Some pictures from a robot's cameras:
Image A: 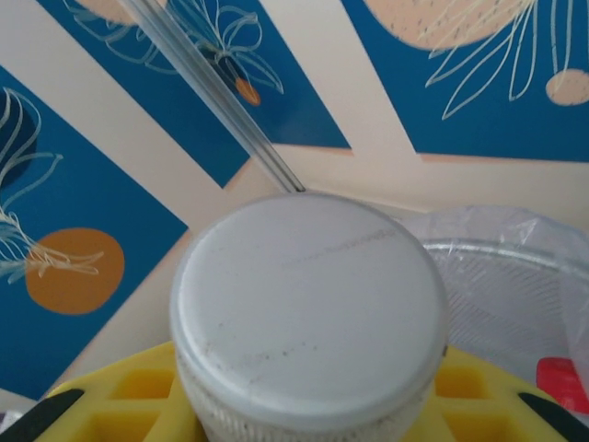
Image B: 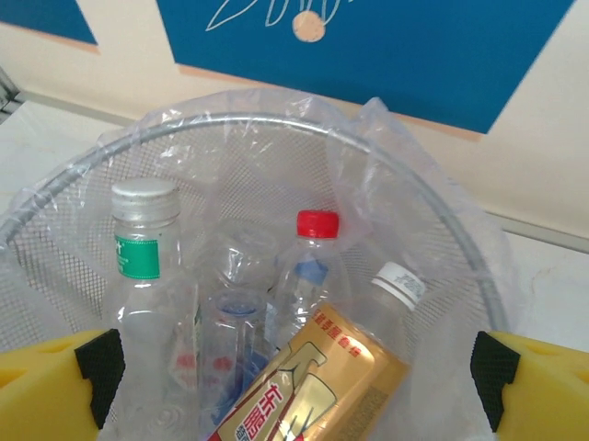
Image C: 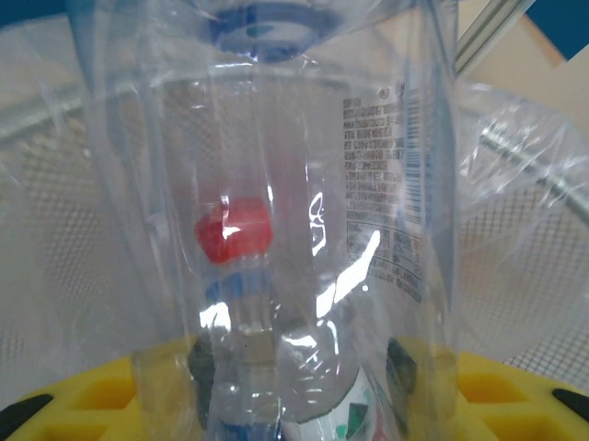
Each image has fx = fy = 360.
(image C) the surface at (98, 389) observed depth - 6.8 cm
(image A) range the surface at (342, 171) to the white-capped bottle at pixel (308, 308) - 64.0 cm
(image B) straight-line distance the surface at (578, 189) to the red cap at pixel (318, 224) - 39.1 cm
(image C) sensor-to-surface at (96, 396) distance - 6.6 cm
